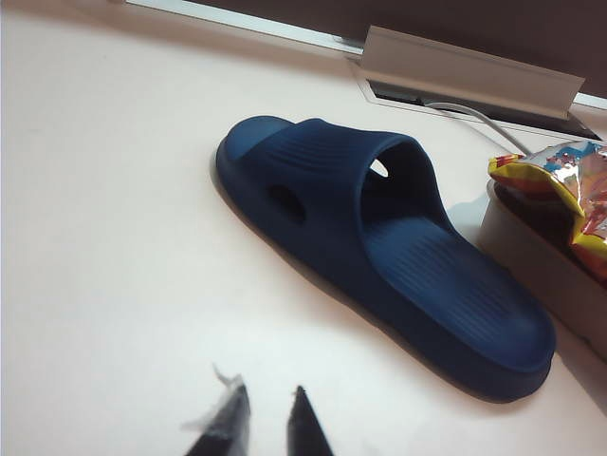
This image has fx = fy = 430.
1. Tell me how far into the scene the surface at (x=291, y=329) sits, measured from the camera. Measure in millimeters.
~246 millimeters
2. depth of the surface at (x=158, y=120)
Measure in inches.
~14.6 inches
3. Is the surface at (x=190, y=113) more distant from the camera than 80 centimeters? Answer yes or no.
no
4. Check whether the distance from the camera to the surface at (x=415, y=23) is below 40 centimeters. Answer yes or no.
no
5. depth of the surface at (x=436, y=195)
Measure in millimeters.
~313 millimeters
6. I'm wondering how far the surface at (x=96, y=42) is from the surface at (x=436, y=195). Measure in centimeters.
~38.1 centimeters
